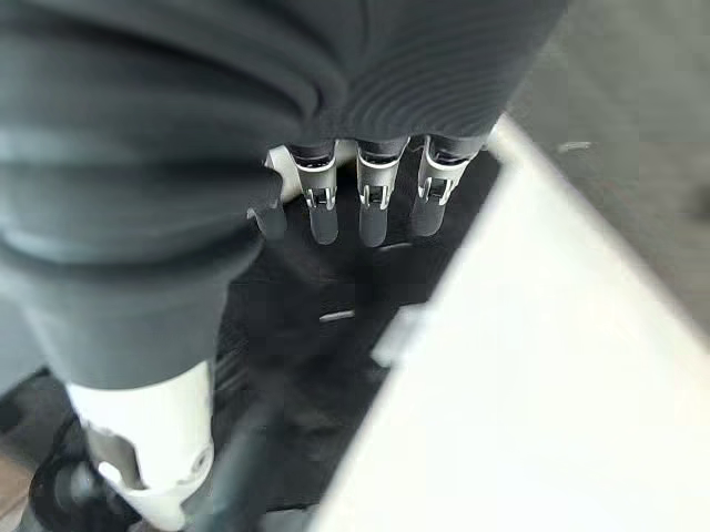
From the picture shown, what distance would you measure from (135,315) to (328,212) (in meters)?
0.12

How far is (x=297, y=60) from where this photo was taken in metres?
0.05

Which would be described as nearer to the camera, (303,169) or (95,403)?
(95,403)

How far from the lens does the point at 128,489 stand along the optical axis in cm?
6.3

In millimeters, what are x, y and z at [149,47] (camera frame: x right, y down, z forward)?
(-22, -27, 40)

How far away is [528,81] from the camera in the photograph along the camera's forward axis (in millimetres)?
524

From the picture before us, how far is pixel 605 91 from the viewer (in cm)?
49.0

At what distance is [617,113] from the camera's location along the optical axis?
1.631 feet

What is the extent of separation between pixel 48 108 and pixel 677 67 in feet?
2.20

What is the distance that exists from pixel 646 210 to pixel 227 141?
2.345ft

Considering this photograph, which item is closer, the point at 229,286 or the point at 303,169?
the point at 303,169

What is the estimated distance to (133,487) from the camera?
63mm

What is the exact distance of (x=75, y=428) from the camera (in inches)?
5.40

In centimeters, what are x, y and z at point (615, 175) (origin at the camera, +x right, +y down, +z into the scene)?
(43.2, -17.0, 54.3)

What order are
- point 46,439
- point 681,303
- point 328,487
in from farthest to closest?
point 681,303, point 328,487, point 46,439

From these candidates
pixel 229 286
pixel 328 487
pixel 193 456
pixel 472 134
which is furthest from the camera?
pixel 229 286

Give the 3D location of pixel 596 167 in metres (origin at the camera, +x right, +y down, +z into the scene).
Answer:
(0.406, -0.184, 0.548)

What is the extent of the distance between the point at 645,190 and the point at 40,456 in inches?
29.27

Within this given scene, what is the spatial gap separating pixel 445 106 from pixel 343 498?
17.0 centimetres

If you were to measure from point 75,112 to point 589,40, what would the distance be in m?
0.64

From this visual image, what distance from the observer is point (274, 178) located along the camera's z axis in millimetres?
63

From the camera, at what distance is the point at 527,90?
53.1 centimetres
